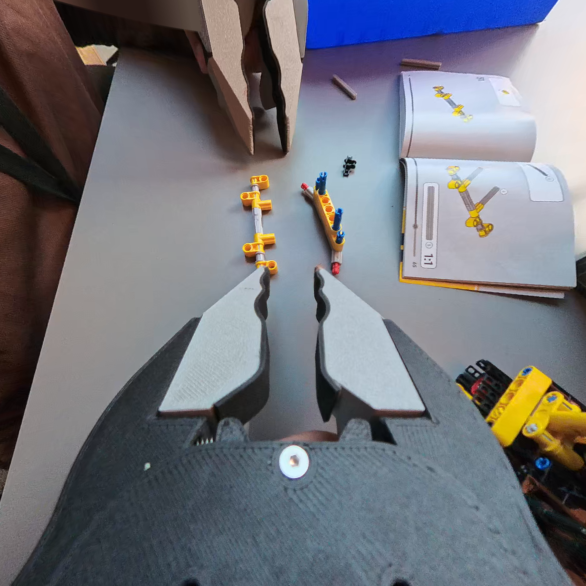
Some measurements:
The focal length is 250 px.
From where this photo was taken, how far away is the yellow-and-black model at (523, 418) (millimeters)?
103 millimeters
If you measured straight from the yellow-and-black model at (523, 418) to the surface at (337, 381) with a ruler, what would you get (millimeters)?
93 millimeters
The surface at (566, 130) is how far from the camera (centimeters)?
21.5 centimeters
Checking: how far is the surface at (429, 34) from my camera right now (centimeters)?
27.7 centimeters
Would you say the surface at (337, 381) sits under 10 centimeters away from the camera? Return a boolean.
true
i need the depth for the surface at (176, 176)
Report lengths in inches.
8.6 inches
